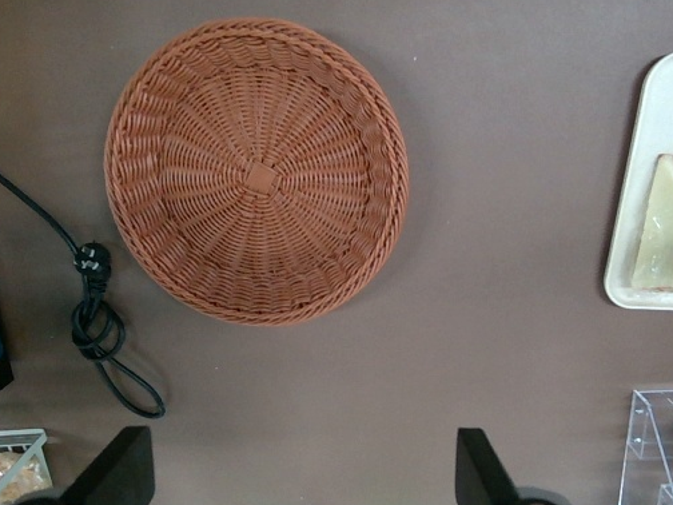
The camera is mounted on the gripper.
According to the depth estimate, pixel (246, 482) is 665 mm from the camera.
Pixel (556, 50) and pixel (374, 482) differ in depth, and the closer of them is pixel (556, 50).
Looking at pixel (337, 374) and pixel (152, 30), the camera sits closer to pixel (152, 30).
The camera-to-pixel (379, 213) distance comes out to 520 mm.
